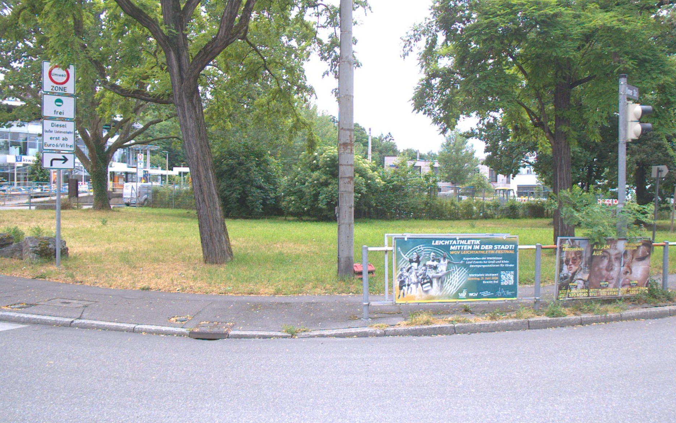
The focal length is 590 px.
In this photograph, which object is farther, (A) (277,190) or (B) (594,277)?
(A) (277,190)

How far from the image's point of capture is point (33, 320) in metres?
8.11

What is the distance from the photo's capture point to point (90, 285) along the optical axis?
10.7 meters

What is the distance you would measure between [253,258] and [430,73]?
21.3ft

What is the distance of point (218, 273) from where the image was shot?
38.3 ft

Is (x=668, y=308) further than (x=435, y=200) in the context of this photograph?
No

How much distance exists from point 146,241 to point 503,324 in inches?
471

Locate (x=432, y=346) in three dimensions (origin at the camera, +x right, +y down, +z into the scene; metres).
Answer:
(1.17, 1.59, 7.26)

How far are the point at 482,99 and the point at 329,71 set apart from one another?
156 inches

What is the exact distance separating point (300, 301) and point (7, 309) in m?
4.32

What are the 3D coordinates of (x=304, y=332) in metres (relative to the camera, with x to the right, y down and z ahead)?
(-0.45, 1.52, 7.74)

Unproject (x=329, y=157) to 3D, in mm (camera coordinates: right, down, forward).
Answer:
(-402, -2545, 28918)

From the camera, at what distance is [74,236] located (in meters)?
18.1

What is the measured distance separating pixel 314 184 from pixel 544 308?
68.7ft

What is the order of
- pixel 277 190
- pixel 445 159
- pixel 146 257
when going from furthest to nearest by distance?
pixel 445 159 → pixel 277 190 → pixel 146 257

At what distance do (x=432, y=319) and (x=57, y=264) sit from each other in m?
8.35

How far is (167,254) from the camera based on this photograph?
46.2 ft

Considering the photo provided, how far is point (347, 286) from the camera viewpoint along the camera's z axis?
10.2 meters

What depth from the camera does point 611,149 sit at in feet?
97.2

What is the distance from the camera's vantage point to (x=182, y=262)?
13.0 meters

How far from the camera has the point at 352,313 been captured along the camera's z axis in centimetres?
858

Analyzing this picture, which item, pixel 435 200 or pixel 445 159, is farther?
pixel 445 159

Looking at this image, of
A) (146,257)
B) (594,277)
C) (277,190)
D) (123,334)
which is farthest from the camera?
(277,190)
